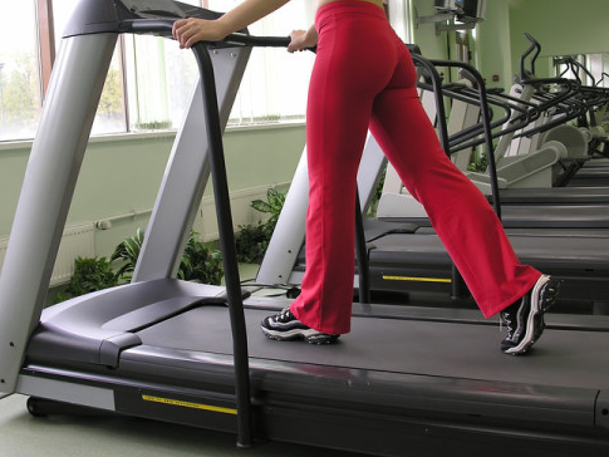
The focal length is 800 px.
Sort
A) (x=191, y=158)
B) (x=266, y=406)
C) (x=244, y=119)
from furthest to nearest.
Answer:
(x=244, y=119) → (x=191, y=158) → (x=266, y=406)

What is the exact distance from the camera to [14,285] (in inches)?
97.8

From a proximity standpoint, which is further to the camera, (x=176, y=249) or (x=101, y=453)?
(x=176, y=249)

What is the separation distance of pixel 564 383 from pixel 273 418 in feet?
2.38

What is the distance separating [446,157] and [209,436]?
1070 millimetres

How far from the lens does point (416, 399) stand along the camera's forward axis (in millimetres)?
1910

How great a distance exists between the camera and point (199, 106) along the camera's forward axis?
10.1 feet

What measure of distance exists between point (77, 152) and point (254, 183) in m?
3.81

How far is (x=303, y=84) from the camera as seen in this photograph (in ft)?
23.1

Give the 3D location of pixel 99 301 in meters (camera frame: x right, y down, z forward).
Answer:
(-0.71, 0.25, 2.77)

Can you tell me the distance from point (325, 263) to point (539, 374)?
0.61 meters

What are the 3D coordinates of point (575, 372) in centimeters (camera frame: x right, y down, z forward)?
(67, 36, 201)

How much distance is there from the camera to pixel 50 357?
2.44 m

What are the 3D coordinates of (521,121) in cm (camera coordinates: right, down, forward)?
(136, -67, 504)

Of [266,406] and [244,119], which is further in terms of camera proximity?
[244,119]

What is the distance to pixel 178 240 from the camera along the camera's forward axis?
3080 millimetres

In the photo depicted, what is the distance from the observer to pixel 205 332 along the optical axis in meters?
2.55

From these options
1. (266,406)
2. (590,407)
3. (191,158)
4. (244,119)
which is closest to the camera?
(590,407)

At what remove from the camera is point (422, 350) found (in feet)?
7.47

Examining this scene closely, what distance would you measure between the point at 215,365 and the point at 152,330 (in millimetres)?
492

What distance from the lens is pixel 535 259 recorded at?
3561 millimetres

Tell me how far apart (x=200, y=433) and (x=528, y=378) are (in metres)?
0.99
